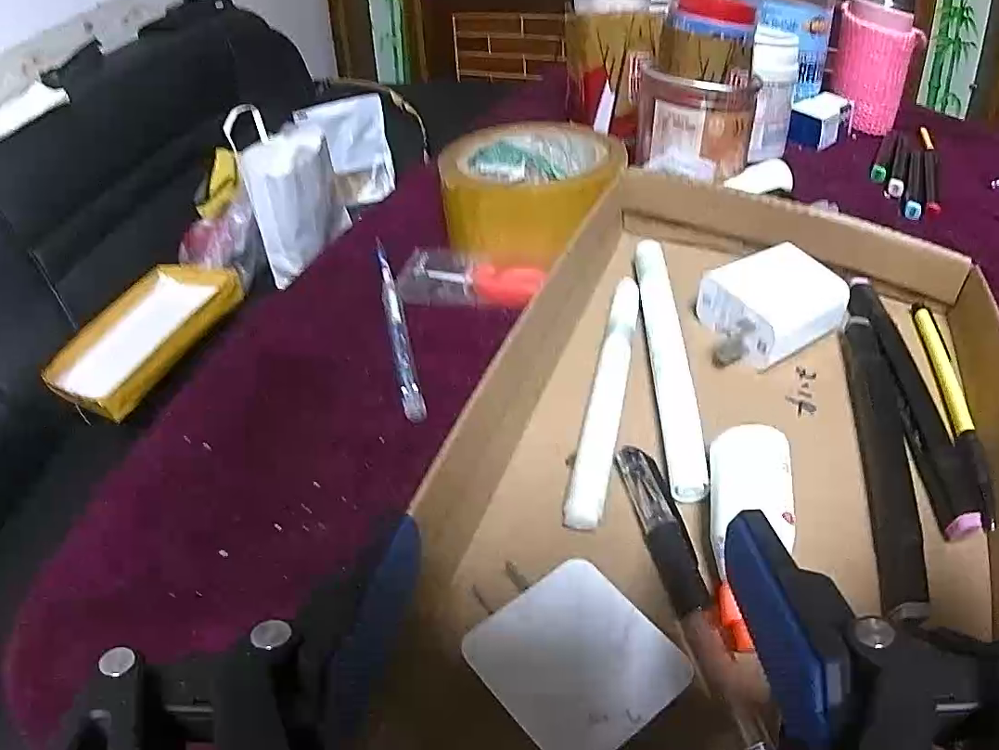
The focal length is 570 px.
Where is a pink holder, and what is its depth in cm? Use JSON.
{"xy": [875, 69], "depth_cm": 45.6}
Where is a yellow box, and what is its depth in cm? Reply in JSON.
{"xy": [142, 338], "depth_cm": 68.9}
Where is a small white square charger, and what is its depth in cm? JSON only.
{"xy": [578, 663], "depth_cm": 13.4}
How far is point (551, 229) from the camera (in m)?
0.286
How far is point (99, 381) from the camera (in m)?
0.615
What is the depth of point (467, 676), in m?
0.152
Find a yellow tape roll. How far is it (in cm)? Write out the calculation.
Position in the image: (531, 189)
Edge pixels: (441, 196), (603, 196)
Size in pixels = 603 − 441 = 162 px
Real size ≈ 8.6 cm
Distance = focal length × real size / size in pixels = 570 × 8.6 / 162 = 30.3 cm
